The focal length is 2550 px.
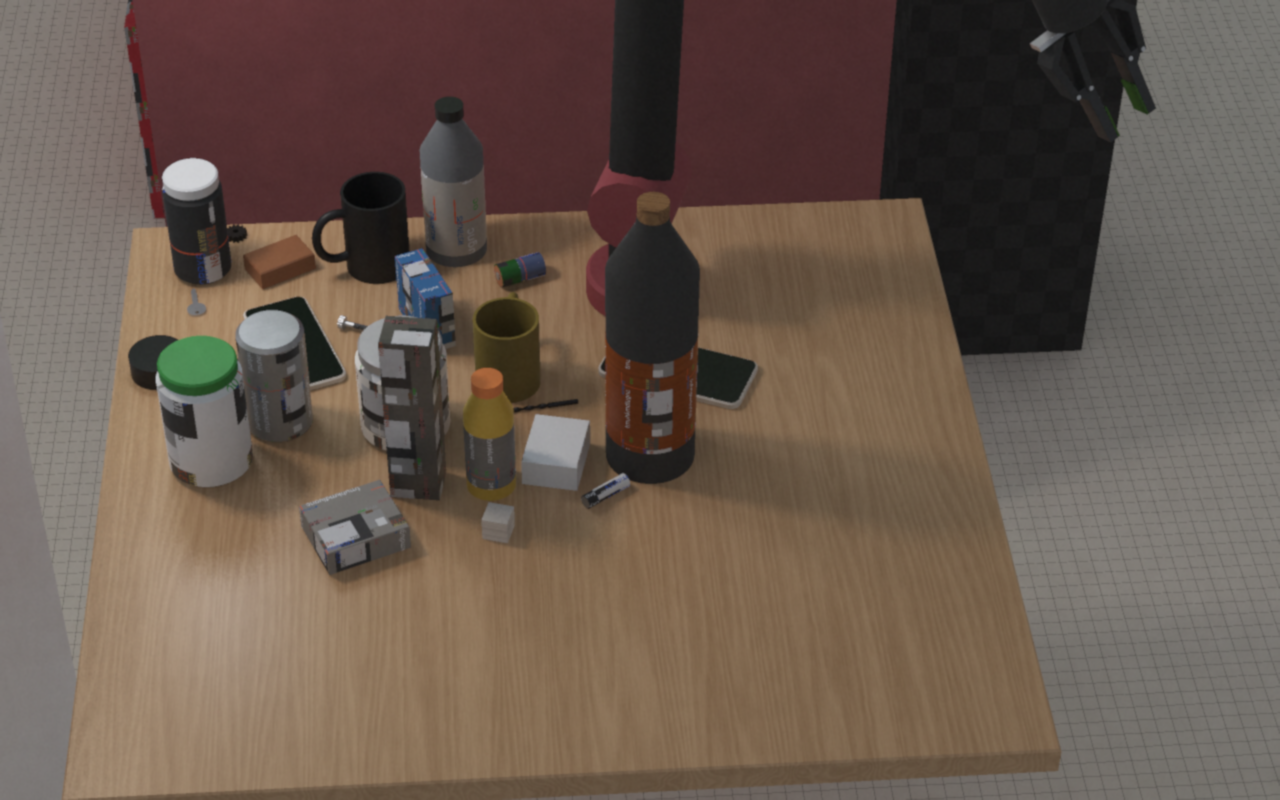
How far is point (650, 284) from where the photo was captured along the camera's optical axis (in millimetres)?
2324

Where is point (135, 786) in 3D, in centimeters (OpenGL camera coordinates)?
(-43.5, -33.3, -219.5)

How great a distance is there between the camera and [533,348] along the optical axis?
2539 millimetres

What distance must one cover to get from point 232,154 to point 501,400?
2.718 feet

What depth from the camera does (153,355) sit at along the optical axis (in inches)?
101.64

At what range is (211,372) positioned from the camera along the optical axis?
94.40 inches

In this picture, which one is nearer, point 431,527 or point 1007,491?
point 431,527

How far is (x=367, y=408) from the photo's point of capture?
8.150 ft

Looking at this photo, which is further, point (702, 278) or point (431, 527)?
point (702, 278)

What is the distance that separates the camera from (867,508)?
2458 millimetres

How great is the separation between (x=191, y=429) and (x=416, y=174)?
2.565 ft

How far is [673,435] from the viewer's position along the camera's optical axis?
2447 mm

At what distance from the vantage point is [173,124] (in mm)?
3046

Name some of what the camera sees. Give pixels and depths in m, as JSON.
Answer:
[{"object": "mug", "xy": [509, 344], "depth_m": 2.517}]

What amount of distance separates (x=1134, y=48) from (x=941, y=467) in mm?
447

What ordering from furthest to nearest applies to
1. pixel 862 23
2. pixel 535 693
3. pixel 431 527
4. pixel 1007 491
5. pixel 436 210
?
pixel 1007 491 > pixel 862 23 > pixel 436 210 > pixel 431 527 > pixel 535 693

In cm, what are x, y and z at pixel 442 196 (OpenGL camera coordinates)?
(-20.7, 21.3, -267.0)

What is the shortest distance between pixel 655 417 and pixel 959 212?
1.442 m
